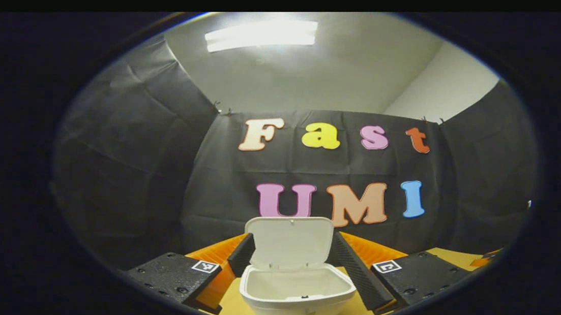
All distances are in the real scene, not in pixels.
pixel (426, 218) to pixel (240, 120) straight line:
144.4 cm.
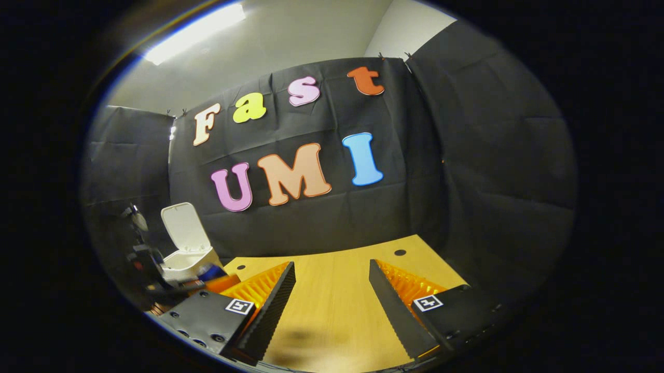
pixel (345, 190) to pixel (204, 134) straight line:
108.3 cm.
